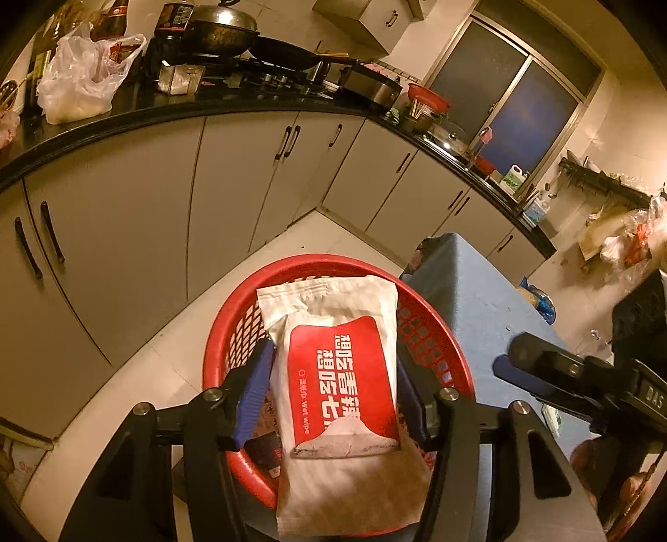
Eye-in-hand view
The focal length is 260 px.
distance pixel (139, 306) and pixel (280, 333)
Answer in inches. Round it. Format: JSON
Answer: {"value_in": 28}
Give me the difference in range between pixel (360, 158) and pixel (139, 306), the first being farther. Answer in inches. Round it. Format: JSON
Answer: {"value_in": 33}
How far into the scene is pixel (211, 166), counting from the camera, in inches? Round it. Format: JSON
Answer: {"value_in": 21}
